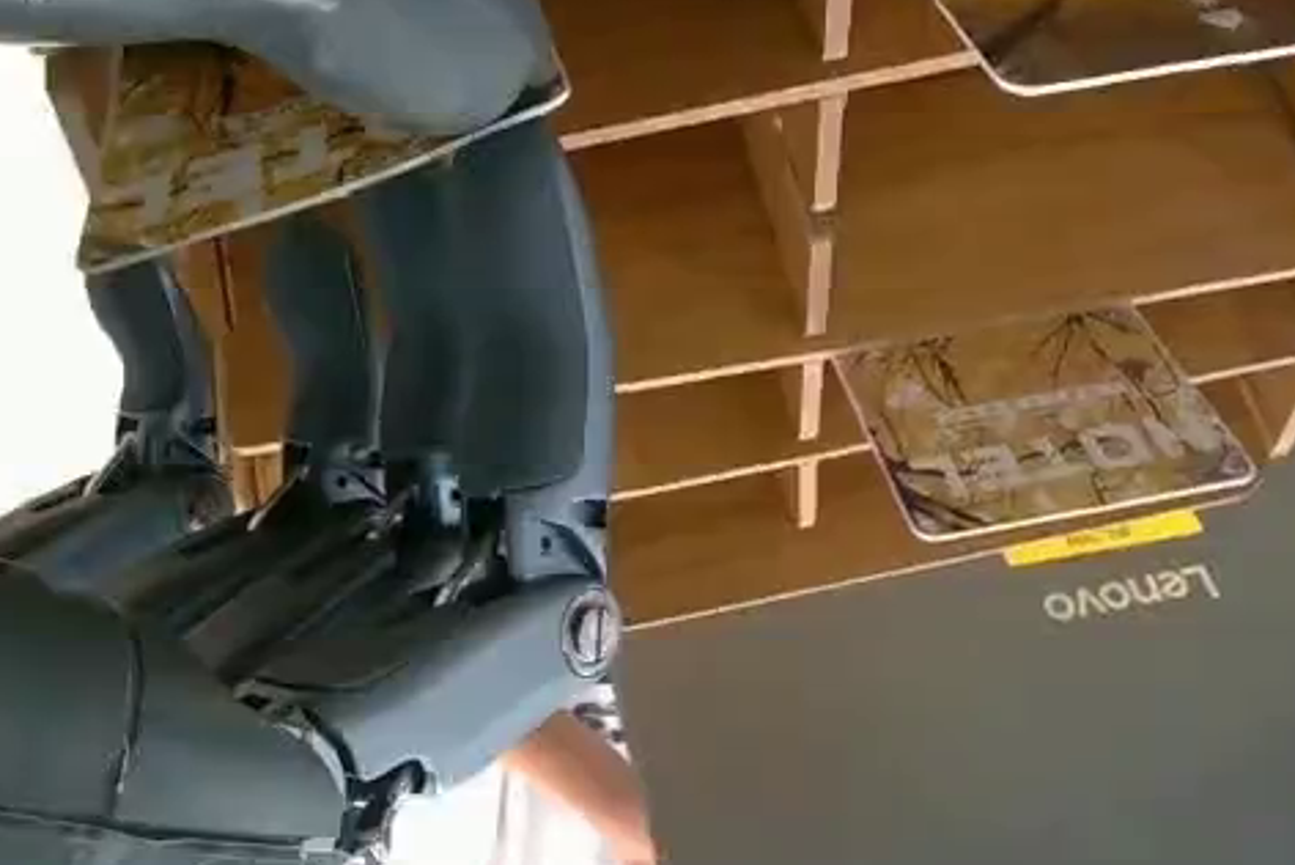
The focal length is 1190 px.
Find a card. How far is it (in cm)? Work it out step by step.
Pixel: (1038, 418)
Endpoints: (875, 450), (1199, 392)
Size in pixels = sqrt((1199 - 875)^2 + (450 - 392)^2) = 329 px
Real size ≈ 5.5 cm
Depth = focal length * real size / size in pixels = 1190 * 5.5 / 329 = 19.9 cm
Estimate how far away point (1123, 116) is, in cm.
22.2
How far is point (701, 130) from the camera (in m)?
0.219
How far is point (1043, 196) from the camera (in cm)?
21.5
